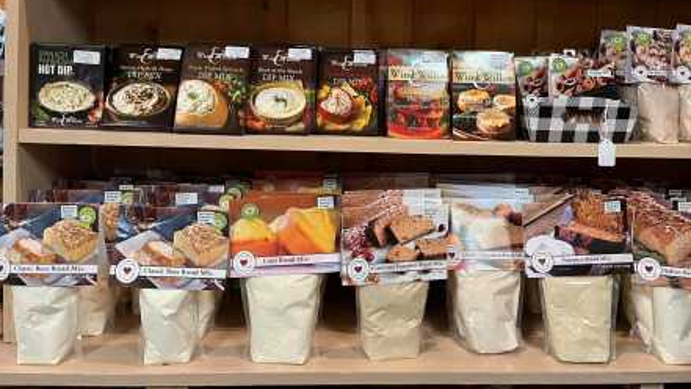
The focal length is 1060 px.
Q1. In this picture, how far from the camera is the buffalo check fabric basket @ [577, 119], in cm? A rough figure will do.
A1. About 177 centimetres.

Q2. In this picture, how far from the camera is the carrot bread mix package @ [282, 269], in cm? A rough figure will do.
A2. About 168 centimetres.

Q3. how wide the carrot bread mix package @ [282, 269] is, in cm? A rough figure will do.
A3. About 17 centimetres.

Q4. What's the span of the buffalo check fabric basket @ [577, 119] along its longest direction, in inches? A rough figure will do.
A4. About 7 inches.

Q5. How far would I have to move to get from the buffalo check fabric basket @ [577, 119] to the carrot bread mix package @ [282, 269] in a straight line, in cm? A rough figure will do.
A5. About 54 centimetres.

